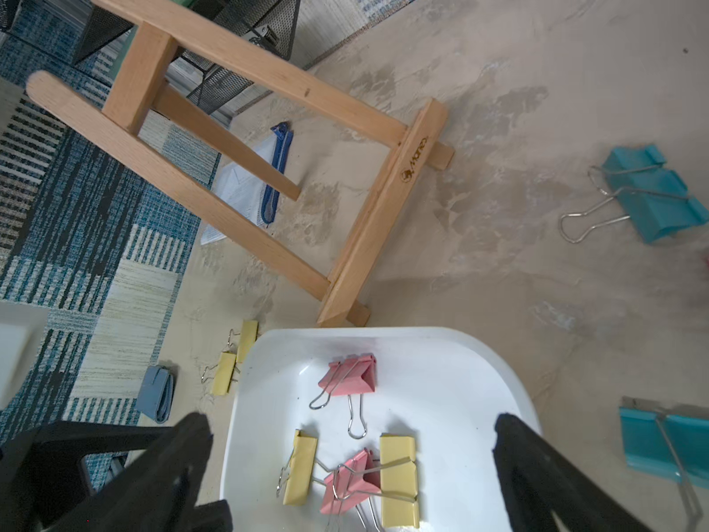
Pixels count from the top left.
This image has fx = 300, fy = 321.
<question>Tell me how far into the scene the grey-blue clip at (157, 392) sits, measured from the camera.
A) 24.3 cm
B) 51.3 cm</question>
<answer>B) 51.3 cm</answer>
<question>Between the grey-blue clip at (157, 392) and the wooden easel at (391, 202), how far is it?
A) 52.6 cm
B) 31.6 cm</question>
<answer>A) 52.6 cm</answer>
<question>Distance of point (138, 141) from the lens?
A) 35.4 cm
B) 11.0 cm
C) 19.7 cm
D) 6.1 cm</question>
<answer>C) 19.7 cm</answer>
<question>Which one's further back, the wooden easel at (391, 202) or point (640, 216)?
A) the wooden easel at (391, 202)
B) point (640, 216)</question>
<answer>A) the wooden easel at (391, 202)</answer>
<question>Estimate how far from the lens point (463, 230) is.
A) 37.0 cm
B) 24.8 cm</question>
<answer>B) 24.8 cm</answer>
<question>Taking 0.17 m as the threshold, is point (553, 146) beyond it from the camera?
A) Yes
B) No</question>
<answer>A) Yes</answer>
